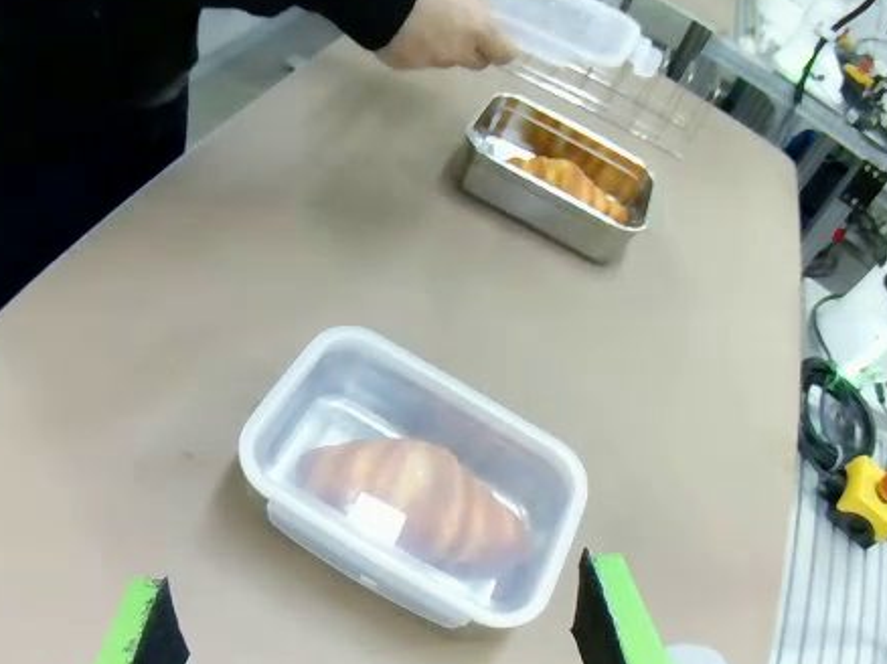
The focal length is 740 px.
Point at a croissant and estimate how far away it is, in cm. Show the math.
Pixel: (462, 529)
Endpoints: (335, 445), (521, 557)
Apparent size = √((521 - 335)² + (557 - 445)²) = 217 px
Actual size ≈ 13.5 cm
Depth = focal length · actual size / apparent size = 740 · 13.5 / 217 = 46.0 cm
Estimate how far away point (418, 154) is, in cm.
69.2
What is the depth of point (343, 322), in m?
0.544
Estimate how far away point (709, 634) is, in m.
0.457
